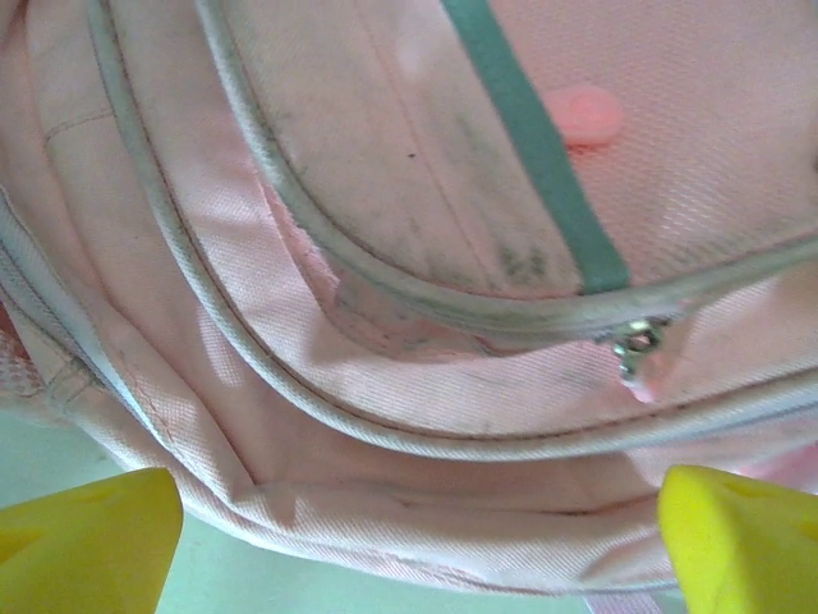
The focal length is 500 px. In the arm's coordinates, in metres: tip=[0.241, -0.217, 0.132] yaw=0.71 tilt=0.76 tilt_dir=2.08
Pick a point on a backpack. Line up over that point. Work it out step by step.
Backpack: at (453, 380)
Going straight down, the gripper lands at: (391, 477)
Offset right in the picture ≈ 0.012 m
Offset up in the picture ≈ 0.024 m
Picture right, in the arm's axes = (cos(yaw), sin(yaw)) = (cos(0.71), sin(0.71)) = (0.758, 0.652)
Picture up, in the arm's axes = (-sin(yaw), cos(yaw)) = (-0.652, 0.758)
Move = offset right × picture right + offset up × picture up = 0.012 × (0.758, 0.652) + 0.024 × (-0.652, 0.758) = (-0.007, 0.026) m
Goal = tip + move = (0.241, -0.217) + (-0.007, 0.026) = (0.234, -0.191) m
Distance to move = √((-0.007)² + 0.026²) = 0.027 m
Lined up before the move (within 0.02 m)? 0.027 ≥ 0.02, so no
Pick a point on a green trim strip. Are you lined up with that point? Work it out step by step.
Green trim strip: at (555, 172)
Going straight down, the gripper lands at: (391, 477)
Offset right in the picture ≈ 0.025 m
Offset up in the picture ≈ 0.059 m
Picture right, in the arm's axes = (cos(yaw), sin(yaw)) = (cos(0.71), sin(0.71)) = (0.758, 0.652)
Picture up, in the arm's axes = (-sin(yaw), cos(yaw)) = (-0.652, 0.758)
Move = offset right × picture right + offset up × picture up = 0.025 × (0.758, 0.652) + 0.059 × (-0.652, 0.758) = (-0.020, 0.061) m
Goal = tip + move = (0.241, -0.217) + (-0.020, 0.061) = (0.221, -0.156) m
Distance to move = √((-0.020)² + 0.061²) = 0.064 m
Lined up (within 0.02 m)? 0.064 ≥ 0.02, so no
